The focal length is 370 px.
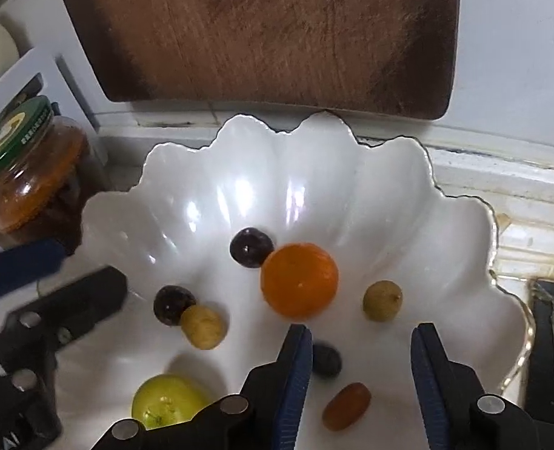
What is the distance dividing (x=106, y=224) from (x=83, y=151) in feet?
0.183

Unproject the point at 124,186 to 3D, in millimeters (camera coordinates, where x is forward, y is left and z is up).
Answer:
(363, 159, 39)

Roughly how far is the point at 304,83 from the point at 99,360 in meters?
0.215

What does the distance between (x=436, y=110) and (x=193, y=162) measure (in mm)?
167

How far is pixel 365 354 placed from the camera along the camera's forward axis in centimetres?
19.6

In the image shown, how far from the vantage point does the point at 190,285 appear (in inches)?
10.01

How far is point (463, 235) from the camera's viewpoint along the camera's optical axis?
0.567ft

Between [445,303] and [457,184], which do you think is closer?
[445,303]

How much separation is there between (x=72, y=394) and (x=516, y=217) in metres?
0.319

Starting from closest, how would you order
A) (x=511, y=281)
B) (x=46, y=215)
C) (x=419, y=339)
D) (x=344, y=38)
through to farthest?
1. (x=419, y=339)
2. (x=344, y=38)
3. (x=511, y=281)
4. (x=46, y=215)

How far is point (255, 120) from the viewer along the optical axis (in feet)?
0.826

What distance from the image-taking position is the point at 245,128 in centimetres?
25.3

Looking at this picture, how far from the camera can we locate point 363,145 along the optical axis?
22.4cm

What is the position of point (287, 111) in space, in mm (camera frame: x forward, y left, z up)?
(254, -5, 79)

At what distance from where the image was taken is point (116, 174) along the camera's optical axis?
14.96 inches

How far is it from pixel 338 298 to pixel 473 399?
0.492 feet

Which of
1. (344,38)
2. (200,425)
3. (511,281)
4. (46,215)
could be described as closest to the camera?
(200,425)

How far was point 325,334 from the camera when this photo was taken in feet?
0.692

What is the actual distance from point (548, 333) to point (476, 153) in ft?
0.413

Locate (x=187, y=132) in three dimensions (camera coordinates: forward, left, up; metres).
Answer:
(0.318, 0.081, 0.080)

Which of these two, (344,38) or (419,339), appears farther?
(344,38)

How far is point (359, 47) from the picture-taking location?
0.161 meters
